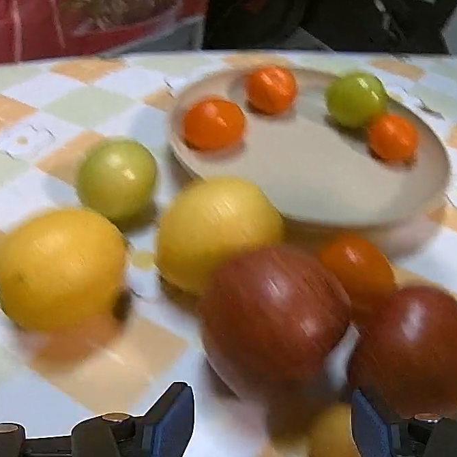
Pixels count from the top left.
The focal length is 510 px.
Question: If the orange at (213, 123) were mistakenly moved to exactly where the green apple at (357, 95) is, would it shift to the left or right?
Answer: right

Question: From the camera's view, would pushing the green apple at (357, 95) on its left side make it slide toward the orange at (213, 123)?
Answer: no

